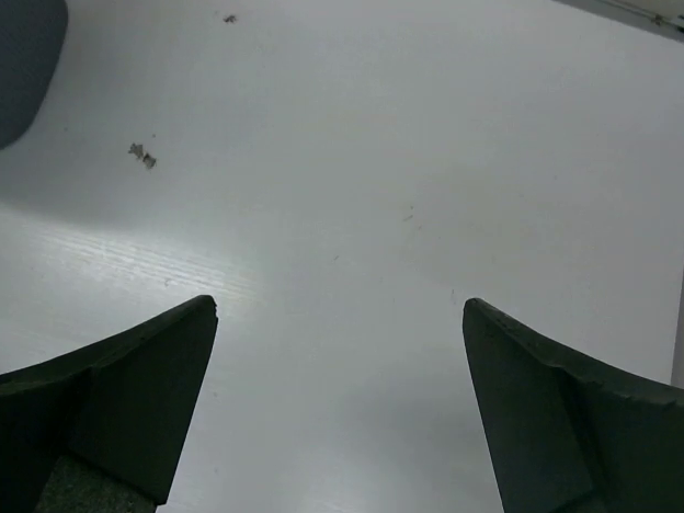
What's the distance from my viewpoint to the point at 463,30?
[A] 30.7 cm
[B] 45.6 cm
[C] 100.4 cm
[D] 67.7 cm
B
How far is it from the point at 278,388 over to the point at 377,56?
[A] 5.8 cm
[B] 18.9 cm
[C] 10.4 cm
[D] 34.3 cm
D
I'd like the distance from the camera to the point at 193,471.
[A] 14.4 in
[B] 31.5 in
A
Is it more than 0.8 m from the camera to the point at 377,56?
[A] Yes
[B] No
B
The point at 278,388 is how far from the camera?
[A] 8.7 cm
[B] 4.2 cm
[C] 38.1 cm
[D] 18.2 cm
C
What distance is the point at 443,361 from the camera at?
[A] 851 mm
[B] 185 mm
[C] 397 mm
C
